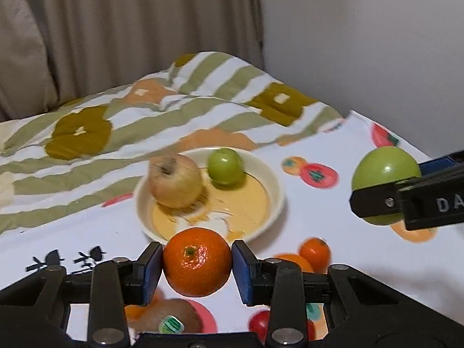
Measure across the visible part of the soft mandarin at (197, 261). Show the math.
Physical size ≈ 3.5 cm
Edges: (197, 227), (197, 297)
Size in pixels = 297 − 227 = 70 px
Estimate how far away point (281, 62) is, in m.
1.380
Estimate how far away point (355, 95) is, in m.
1.016
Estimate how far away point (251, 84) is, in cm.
109.1
